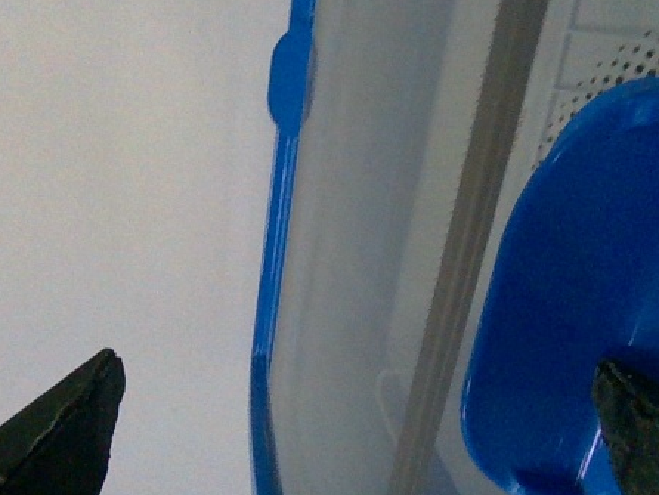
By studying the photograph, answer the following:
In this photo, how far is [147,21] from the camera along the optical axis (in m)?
0.42

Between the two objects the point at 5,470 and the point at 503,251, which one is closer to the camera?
the point at 5,470

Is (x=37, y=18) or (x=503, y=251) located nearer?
(x=503, y=251)

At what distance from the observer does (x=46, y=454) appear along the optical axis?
0.07 metres

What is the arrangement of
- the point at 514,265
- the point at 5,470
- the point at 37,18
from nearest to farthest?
the point at 5,470 < the point at 514,265 < the point at 37,18

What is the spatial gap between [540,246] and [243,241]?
15.86 inches

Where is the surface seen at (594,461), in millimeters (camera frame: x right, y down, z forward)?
(48, 39, 107)

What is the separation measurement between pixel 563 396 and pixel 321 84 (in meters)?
0.31

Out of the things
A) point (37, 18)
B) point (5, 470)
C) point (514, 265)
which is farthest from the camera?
point (37, 18)

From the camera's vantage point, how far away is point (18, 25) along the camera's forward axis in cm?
40.5

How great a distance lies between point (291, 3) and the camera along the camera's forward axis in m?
0.41

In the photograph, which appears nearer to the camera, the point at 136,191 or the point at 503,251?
the point at 503,251

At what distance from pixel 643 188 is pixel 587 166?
1.0cm

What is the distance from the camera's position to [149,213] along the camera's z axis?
47.0 centimetres

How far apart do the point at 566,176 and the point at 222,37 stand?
0.38 metres

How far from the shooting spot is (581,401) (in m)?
0.11

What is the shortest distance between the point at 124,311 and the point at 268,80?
0.747 ft

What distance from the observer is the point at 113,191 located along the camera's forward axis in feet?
1.50

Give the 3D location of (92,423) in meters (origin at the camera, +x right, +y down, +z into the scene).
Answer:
(-0.035, 0.026, 0.086)

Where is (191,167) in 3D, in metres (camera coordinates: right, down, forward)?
(-0.109, -0.063, 0.461)

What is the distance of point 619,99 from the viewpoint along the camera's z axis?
0.09 meters

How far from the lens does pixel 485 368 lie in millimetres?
105

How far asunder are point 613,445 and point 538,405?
14mm
